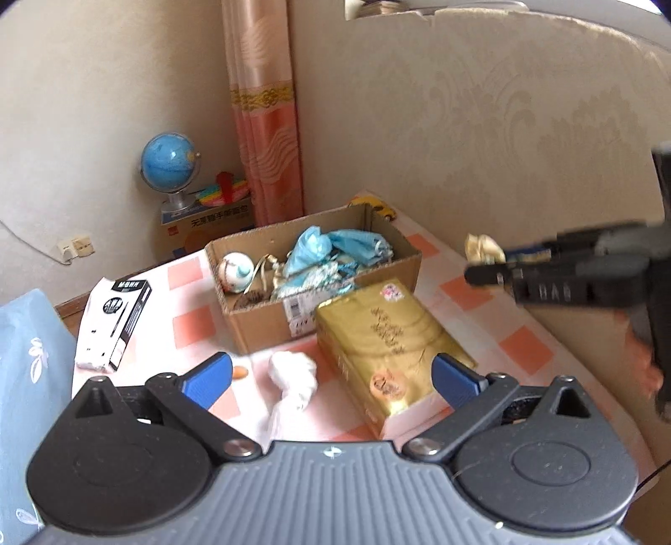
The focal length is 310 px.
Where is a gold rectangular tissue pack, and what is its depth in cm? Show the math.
Position in the image: (390, 340)
Edges: (345, 381), (440, 323)
Size in the image = √((440 − 345)² + (381 − 323)²) = 111 px
Real size ≈ 9.9 cm
Depth = focal length × real size / size in the image = 310 × 9.9 / 111 = 27.6 cm
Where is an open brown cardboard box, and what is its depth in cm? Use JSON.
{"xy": [268, 321], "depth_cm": 30.2}
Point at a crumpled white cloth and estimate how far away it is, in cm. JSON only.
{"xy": [293, 375], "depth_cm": 26.8}
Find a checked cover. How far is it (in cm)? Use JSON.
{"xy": [467, 316], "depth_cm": 35.3}
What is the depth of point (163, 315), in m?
0.374
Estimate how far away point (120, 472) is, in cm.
4.3
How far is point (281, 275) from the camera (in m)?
0.367
